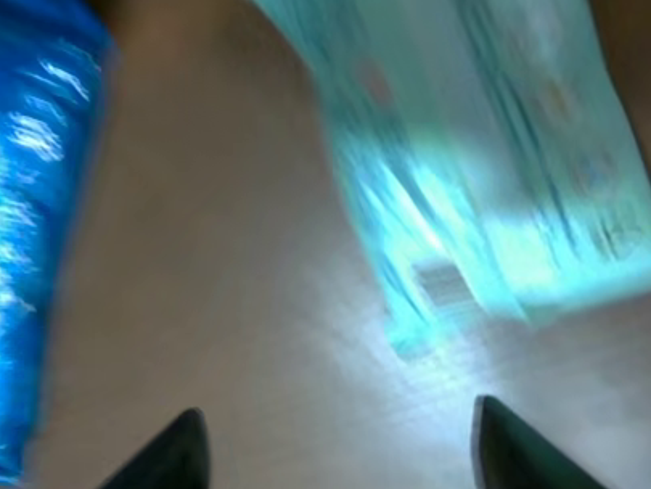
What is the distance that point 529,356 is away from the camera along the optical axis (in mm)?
167

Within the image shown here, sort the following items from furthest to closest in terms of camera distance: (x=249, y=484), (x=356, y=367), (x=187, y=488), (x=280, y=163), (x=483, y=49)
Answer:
(x=249, y=484) → (x=356, y=367) → (x=280, y=163) → (x=483, y=49) → (x=187, y=488)

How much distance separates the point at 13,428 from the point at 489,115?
206mm

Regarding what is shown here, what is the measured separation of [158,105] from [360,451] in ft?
0.465

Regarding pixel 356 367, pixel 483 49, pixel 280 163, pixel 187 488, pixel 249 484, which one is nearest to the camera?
pixel 187 488

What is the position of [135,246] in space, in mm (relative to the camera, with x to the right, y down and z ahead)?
(-67, 1, 185)

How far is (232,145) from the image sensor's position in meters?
0.164

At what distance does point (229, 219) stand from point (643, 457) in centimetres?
15.9

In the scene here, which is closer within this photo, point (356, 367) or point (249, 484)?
point (356, 367)

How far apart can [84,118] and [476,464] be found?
0.579 ft

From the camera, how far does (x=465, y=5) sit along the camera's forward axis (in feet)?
0.447

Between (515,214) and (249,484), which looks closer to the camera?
(515,214)

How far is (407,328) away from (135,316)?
10.1 cm

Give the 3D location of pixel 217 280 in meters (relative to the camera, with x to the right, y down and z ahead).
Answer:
(-0.038, 0.013, 0.182)

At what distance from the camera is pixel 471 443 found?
18.3 cm

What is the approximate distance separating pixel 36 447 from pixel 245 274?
5.63 inches

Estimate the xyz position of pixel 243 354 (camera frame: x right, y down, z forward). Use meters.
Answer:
(-0.030, 0.040, 0.191)

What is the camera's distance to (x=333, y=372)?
0.185 m

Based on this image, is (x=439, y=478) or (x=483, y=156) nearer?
(x=483, y=156)

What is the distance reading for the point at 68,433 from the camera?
0.226m

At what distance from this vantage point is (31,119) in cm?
15.5

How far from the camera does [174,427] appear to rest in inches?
3.27

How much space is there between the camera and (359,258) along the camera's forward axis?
0.551ft
